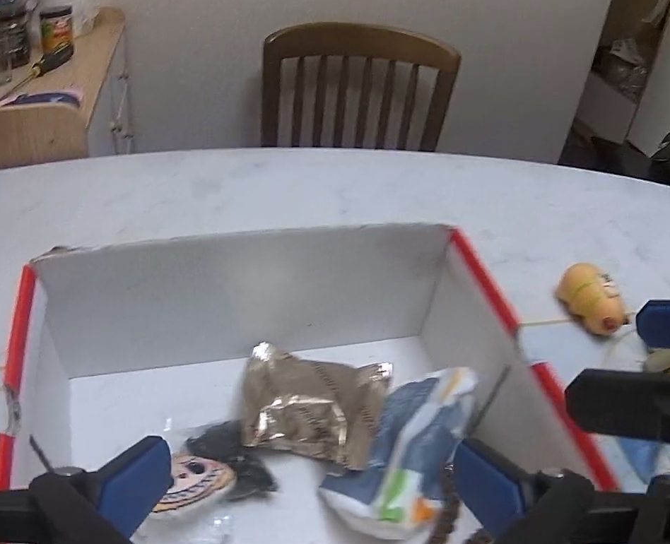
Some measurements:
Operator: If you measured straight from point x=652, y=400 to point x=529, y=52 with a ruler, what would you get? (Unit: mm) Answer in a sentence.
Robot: The segment joining point x=652, y=400 and point x=529, y=52 has a length of 1425 mm.
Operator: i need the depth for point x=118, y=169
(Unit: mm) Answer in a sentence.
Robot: From the lens, point x=118, y=169 is about 556 mm away.
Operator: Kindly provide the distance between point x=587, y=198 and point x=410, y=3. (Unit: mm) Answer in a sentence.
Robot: Point x=587, y=198 and point x=410, y=3 are 743 mm apart.
